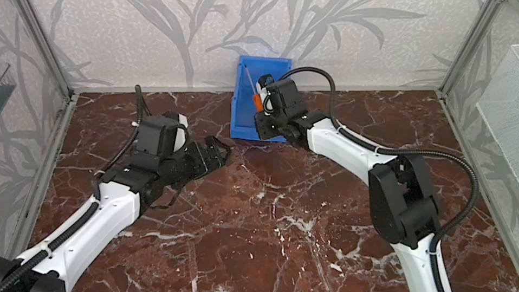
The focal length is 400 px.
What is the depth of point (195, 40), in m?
1.141
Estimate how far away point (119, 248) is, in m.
0.923
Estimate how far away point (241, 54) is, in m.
1.187
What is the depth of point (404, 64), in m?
1.221
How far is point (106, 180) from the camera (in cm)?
60.2
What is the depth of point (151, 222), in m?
0.958
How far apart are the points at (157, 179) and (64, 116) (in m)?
0.721
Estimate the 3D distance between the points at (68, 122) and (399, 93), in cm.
100.8
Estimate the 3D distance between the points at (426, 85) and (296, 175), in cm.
57.0
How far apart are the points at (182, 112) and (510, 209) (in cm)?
90.4
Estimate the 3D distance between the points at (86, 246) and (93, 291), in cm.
43.5
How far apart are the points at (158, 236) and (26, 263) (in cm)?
50.3
